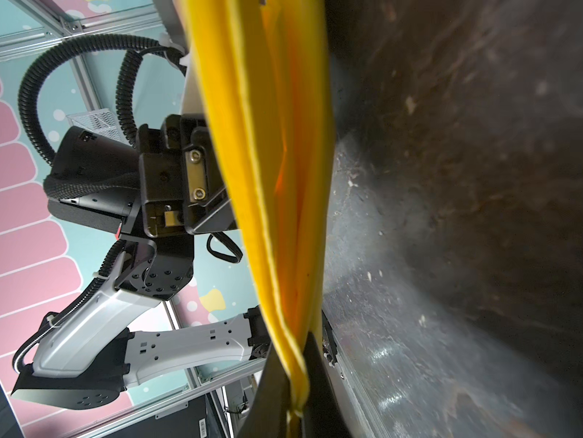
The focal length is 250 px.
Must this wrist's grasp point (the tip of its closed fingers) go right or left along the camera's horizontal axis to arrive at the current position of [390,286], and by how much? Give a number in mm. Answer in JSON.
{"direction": "right", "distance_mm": 49}

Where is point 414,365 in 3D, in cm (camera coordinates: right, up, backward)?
(6.1, -6.8, -12.3)

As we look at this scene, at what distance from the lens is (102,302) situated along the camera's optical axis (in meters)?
0.275

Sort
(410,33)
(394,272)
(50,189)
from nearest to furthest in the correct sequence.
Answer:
(410,33) < (394,272) < (50,189)

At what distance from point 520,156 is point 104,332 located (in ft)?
1.299

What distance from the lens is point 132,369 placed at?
37.8 cm

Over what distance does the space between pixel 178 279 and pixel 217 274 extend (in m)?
0.548

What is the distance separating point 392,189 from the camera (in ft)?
0.306

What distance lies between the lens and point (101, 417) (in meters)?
0.798

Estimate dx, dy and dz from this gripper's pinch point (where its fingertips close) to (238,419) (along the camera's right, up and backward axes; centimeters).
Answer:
(-19.1, -63.6, -82.4)

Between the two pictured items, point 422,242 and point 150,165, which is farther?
point 150,165

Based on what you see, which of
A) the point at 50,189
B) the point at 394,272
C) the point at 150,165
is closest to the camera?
the point at 394,272

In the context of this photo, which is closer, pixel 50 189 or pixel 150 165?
pixel 150 165

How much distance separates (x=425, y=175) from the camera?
2.87 inches

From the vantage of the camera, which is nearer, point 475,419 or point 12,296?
point 475,419

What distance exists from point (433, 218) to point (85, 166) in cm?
22.8

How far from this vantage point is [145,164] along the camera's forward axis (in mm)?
148

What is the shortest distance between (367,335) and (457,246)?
14.6 cm

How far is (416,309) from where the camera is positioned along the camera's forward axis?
0.339 ft

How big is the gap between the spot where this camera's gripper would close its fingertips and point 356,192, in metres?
0.077

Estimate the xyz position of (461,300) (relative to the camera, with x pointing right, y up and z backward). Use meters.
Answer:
(0.052, -0.023, -0.074)

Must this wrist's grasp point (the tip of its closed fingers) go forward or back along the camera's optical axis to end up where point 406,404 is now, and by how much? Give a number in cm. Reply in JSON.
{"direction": "forward", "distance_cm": 5.7}

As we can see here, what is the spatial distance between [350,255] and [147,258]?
0.196m

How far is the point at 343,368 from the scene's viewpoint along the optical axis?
1.260 ft

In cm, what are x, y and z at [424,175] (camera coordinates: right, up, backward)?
(4.0, 1.2, -7.3)

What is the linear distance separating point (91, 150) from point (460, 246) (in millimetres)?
238

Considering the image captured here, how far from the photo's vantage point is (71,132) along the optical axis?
18.2 cm
